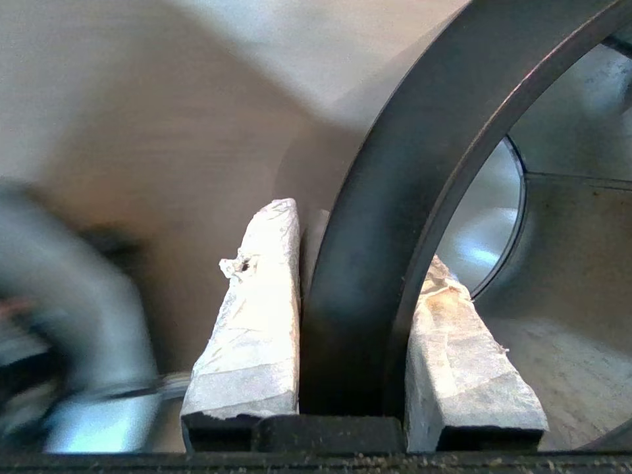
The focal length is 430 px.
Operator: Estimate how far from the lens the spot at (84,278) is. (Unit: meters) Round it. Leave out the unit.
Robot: 0.52
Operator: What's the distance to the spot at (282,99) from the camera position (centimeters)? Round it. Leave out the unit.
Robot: 78
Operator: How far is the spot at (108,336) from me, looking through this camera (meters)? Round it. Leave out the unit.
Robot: 0.52
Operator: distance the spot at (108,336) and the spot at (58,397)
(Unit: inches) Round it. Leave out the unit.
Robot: 4
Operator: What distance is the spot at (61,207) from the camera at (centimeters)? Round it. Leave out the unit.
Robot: 81
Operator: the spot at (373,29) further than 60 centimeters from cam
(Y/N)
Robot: Y.
